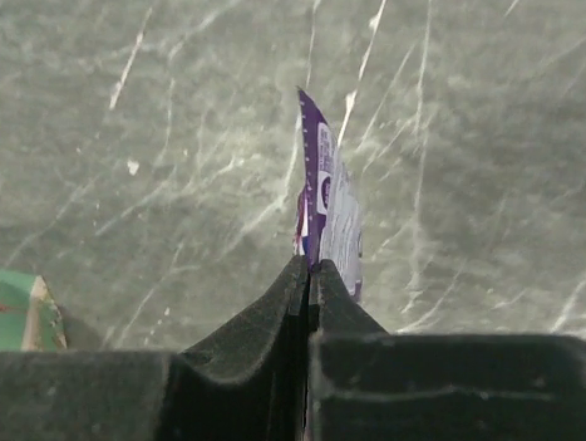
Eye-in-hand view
- Guess how far the point at (461,383) is from the lens. Use cm. Tell me briefly.
- Roughly 3cm.
- What's the depth to the point at (442,62) in cm? Tell me briefly.
- 39cm.
- What's the depth of the point at (34,260) in this frame in cm? Answer in a sentence.
- The point at (34,260) sits about 48cm away.
- Is the point at (23,202) less than 71cm from the camera? (yes/no)
- yes
